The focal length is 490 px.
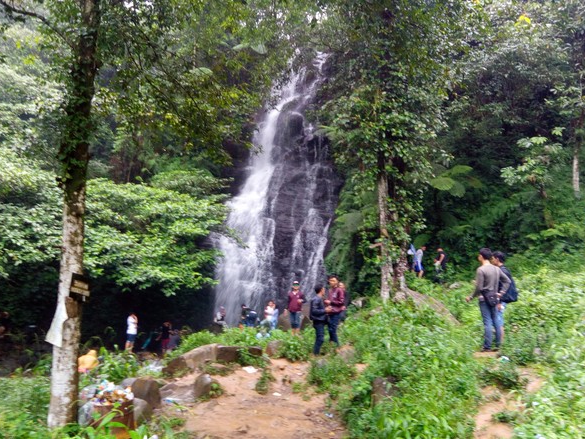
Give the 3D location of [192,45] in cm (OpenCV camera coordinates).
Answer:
(-180, -312, 874)

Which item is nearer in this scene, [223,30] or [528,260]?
[223,30]

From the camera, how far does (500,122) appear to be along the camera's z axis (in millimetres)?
16293

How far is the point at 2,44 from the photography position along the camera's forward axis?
21.3 meters

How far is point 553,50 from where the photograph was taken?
14.7 m

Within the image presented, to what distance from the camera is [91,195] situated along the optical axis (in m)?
14.1

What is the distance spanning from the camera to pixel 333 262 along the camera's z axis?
15735mm

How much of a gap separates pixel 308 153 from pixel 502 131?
861 cm

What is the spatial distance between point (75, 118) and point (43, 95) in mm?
13712

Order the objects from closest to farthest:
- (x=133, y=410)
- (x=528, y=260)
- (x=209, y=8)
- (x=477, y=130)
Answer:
1. (x=133, y=410)
2. (x=209, y=8)
3. (x=528, y=260)
4. (x=477, y=130)

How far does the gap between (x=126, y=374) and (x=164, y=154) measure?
1299 centimetres

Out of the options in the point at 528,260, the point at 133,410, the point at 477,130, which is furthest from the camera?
the point at 477,130

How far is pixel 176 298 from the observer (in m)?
18.3

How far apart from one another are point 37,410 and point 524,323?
734 centimetres

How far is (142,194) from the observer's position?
14994mm

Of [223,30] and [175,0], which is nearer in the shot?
[175,0]

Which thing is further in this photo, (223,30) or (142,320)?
(142,320)

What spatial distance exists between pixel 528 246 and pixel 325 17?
877 cm

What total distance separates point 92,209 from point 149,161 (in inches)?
232

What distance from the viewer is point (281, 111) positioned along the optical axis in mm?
23681

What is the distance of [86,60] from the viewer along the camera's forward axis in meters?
5.62

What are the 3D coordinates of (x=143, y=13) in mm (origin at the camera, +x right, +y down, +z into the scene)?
(-1977, -2730, 6435)

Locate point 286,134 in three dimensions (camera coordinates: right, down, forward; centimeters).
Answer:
(-30, -412, 2369)
